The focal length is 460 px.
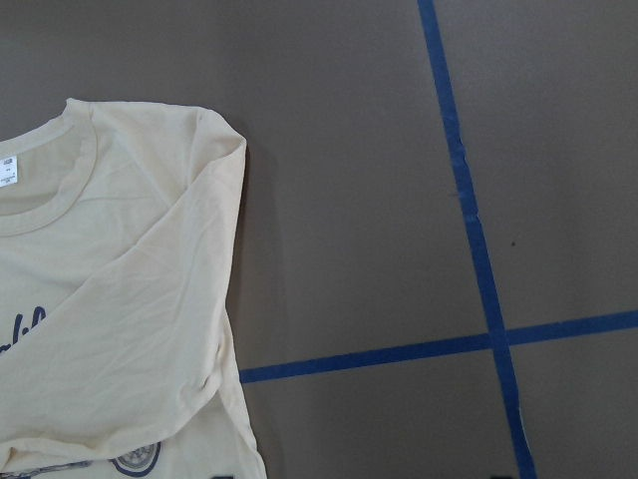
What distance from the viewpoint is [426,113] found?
12.20 inches

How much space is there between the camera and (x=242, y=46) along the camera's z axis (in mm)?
349

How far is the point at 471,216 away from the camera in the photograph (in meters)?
0.299

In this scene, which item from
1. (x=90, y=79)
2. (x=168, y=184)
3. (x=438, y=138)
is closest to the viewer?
(x=438, y=138)

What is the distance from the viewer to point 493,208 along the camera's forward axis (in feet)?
0.970

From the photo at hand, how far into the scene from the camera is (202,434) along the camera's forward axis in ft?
1.094

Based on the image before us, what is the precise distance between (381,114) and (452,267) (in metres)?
0.115

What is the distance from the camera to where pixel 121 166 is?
0.372 metres

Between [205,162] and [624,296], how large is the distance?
11.29 inches

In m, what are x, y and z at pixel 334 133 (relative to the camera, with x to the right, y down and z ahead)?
(0.010, -0.074, 0.327)

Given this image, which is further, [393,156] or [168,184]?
[168,184]

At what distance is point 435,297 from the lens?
0.303 meters

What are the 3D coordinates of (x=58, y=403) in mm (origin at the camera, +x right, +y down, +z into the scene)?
(-211, 134, 371)

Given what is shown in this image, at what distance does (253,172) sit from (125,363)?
0.587ft

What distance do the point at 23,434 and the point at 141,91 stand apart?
0.299 m

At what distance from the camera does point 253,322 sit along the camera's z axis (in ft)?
1.100

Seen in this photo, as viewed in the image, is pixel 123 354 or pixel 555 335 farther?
pixel 123 354

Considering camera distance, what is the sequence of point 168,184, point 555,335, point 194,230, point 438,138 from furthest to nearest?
point 168,184 > point 194,230 > point 438,138 > point 555,335

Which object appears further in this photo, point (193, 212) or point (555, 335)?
point (193, 212)

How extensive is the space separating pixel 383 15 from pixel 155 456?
0.363 m

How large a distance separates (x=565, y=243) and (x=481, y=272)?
0.052 metres

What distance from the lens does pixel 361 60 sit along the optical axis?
324 mm

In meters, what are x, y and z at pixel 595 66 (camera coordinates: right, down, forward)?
(0.170, -0.106, 0.284)
